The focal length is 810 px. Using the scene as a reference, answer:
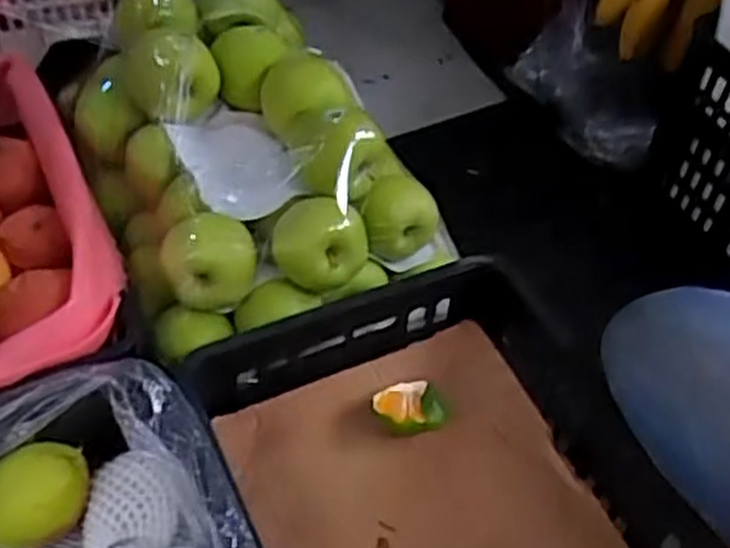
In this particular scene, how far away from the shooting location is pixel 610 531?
2.310 feet

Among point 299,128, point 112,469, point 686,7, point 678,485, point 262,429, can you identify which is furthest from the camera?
point 686,7

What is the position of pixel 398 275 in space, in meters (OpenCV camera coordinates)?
(0.036, 0.002, 0.864)

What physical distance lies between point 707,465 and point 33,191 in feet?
2.231

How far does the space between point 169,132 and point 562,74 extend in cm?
75.0

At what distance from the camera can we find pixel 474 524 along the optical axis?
0.693 metres

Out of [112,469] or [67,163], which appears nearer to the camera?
[112,469]

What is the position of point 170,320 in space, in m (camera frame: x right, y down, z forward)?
(-0.185, 0.045, 0.784)

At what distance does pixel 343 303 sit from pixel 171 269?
162 mm

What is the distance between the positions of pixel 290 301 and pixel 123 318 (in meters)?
0.156

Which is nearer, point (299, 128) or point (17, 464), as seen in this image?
point (17, 464)

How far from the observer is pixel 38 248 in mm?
783

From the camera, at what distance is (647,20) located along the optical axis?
49.66 inches

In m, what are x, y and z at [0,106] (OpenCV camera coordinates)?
(-0.441, -0.203, 1.012)

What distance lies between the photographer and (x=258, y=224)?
2.624ft

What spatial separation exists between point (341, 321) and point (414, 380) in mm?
89

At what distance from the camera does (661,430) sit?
623 mm

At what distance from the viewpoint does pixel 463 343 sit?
80.6 cm

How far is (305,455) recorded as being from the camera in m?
0.730

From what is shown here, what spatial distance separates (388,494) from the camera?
707mm

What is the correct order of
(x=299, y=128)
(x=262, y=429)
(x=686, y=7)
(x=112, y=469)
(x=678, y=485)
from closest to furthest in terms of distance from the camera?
(x=678, y=485), (x=112, y=469), (x=262, y=429), (x=299, y=128), (x=686, y=7)

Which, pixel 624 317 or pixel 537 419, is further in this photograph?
pixel 537 419

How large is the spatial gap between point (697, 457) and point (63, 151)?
2.233 ft
